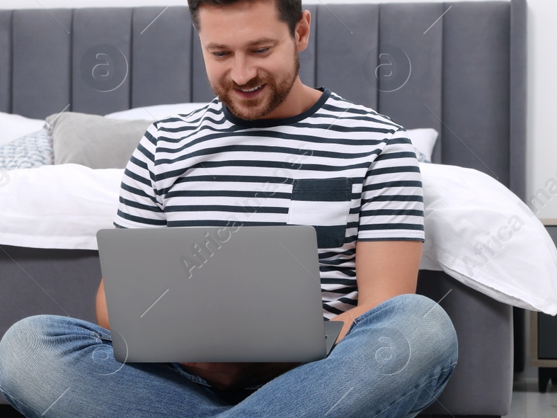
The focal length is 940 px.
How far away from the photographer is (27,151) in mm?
2749

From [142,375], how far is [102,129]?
155 centimetres

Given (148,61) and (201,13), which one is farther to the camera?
(148,61)

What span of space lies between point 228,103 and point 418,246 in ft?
1.18

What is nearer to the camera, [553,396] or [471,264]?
[471,264]

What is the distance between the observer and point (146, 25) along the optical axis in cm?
332

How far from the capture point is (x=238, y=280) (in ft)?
3.86

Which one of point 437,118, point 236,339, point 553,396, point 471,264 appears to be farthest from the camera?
point 437,118

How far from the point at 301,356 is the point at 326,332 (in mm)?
106

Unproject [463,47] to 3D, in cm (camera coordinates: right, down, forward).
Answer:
(63, -55, 322)

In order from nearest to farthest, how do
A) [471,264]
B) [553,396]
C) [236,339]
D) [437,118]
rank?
[236,339] → [471,264] → [553,396] → [437,118]

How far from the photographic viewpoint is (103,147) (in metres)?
2.68

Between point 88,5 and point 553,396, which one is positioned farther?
point 88,5

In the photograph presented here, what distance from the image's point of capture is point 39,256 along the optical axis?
69.3 inches

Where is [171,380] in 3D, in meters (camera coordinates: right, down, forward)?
(-0.15, 0.24, 1.33)

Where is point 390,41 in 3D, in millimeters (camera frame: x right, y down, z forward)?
(384, -577, 3249)

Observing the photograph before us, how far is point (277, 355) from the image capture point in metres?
1.22

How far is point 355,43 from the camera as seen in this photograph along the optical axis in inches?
128

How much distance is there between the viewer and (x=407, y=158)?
1446 millimetres

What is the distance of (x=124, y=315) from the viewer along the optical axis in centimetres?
124

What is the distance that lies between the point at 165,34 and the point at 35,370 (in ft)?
7.12

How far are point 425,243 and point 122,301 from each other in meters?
0.66

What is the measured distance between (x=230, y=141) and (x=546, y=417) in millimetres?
1254
